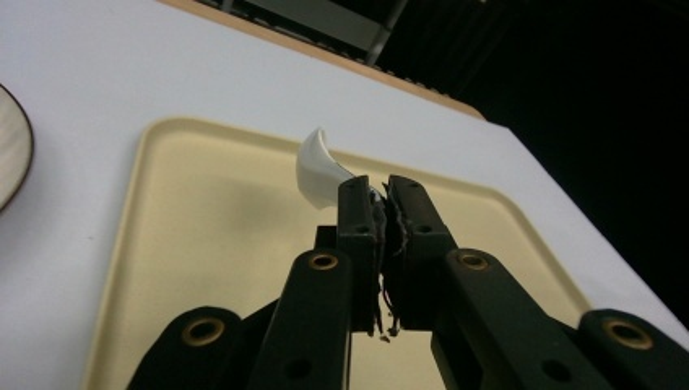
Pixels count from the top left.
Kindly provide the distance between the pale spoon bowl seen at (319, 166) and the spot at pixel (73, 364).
approximately 128 millimetres
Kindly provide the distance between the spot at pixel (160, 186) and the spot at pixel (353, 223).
approximately 174 millimetres
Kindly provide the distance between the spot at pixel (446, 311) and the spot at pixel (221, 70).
approximately 337 millimetres
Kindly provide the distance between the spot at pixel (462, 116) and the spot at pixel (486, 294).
approximately 575 millimetres
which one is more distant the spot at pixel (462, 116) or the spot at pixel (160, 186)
the spot at pixel (462, 116)
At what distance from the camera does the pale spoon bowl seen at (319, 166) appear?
approximately 166 millimetres
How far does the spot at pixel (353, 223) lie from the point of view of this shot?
approximately 83 millimetres
